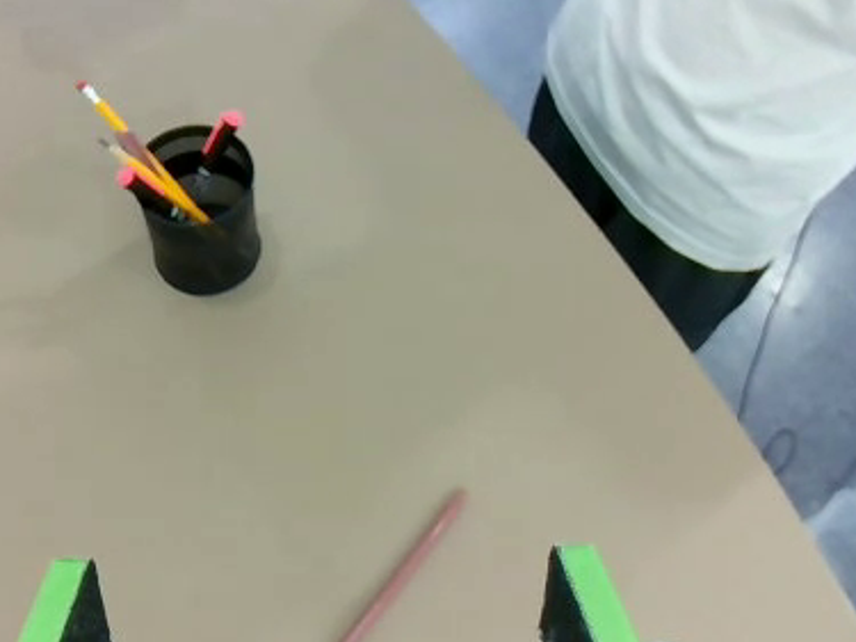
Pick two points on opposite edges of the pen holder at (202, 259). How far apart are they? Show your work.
Real size ≈ 12.0 cm
Opposite edges: (191, 126), (206, 292)
Size in pixels = √((206 - 191)² + (292 - 126)²) = 167 px
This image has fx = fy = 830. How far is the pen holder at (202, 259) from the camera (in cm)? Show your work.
Distance from the camera = focal length · real size / size in pixels = 830 · 12.0 / 167 = 59.6 cm
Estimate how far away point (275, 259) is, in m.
0.623
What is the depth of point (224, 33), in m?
0.723
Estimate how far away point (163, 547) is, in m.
0.532
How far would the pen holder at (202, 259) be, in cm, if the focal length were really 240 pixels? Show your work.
Distance from the camera = focal length · real size / size in pixels = 240 · 12.0 / 167 = 17.2 cm
